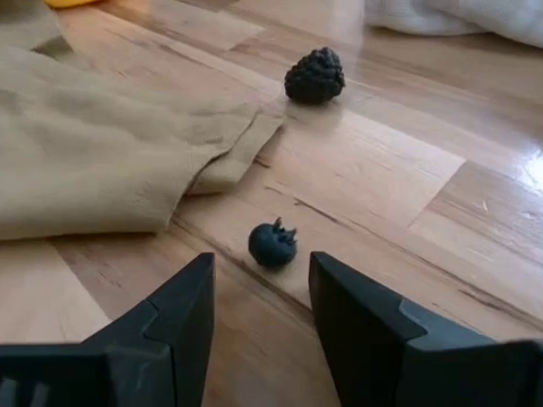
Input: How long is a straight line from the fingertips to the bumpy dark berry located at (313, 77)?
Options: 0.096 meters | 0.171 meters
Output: 0.096 meters
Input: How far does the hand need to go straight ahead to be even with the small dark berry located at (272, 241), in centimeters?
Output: 0.6 centimeters
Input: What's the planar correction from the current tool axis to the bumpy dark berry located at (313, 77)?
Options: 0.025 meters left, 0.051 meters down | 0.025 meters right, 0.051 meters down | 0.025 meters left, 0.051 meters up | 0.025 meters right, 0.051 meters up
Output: 0.025 meters right, 0.051 meters up
